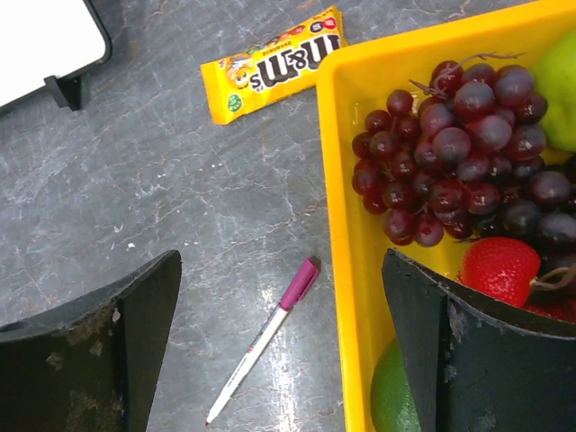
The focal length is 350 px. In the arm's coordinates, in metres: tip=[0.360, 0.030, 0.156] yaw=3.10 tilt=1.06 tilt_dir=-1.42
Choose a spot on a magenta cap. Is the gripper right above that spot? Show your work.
Magenta cap: at (309, 272)
Spot straight below the gripper: (339, 262)
Error right in the image: about -0.023 m
Error up in the image: about -0.008 m
Image right, in the arm's axes = (cos(yaw), sin(yaw)) = (cos(3.10), sin(3.10)) = (-0.999, 0.042)
Image up, in the arm's axes = (-sin(yaw), cos(yaw)) = (-0.042, -0.999)
Move = error right * image right + error up * image up = -0.023 * (-0.999, 0.042) + (-0.008) * (-0.042, -0.999) = (0.023, 0.007) m
Goal = tip + move = (0.360, 0.030) + (0.023, 0.007) = (0.383, 0.037) m
Length of the move = sqrt(0.023^2 + 0.007^2) = 0.024 m
Lined up (within 0.02 m)? 0.024 >= 0.02, so no
